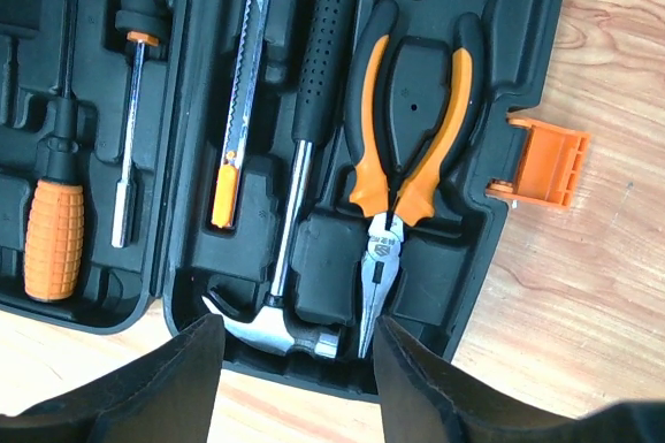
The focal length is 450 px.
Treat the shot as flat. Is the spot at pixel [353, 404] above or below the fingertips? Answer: below
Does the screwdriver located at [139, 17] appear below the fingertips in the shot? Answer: nope
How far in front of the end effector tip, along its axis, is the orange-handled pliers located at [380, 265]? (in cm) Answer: 5.9cm
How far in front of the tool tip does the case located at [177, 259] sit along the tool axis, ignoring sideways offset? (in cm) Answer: 6.3cm
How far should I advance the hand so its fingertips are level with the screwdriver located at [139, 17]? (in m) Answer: 0.137m
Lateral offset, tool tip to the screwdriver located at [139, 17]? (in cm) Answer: left 7.5cm
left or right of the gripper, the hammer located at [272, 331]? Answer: left
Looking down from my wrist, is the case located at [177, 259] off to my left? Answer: yep
